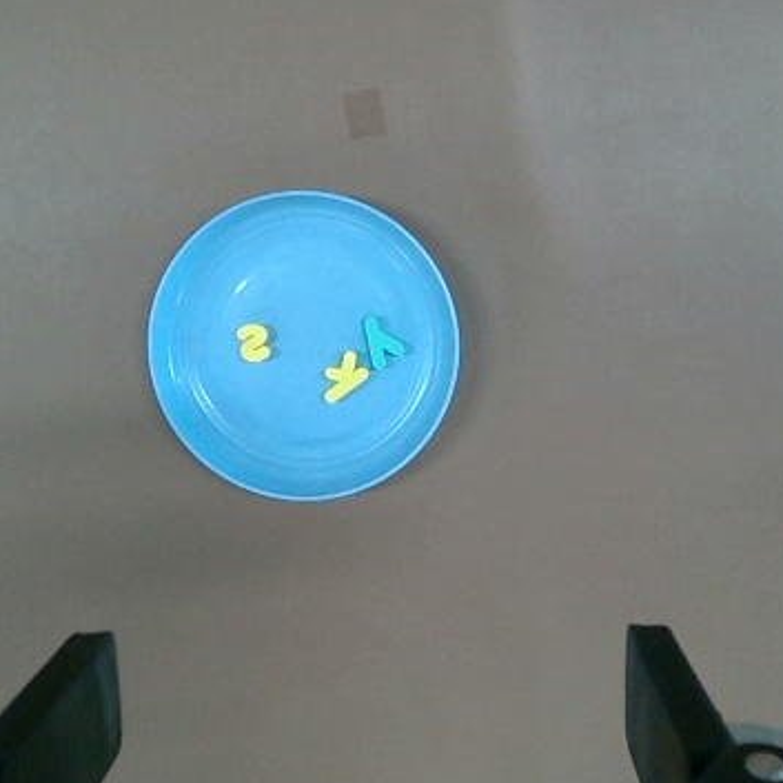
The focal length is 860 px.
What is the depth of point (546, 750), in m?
0.592
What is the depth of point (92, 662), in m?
0.138
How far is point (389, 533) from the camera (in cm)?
57.9
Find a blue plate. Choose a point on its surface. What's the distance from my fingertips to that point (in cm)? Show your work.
Where the fingertips would meet: pixel (376, 645), depth ≈ 16.4 cm
Blue plate: pixel (293, 282), depth ≈ 55.9 cm
Ahead = object depth − fingertip depth = 55.9 − 16.4 = 39.5 cm
Right of the fingertips ≈ -7.8 cm
Down from the fingertips ≈ -8.7 cm
Distance = √(ahead² + right² + down²) = √(39.5² + (-7.8)² + (-8.7)²) = 41.2 cm
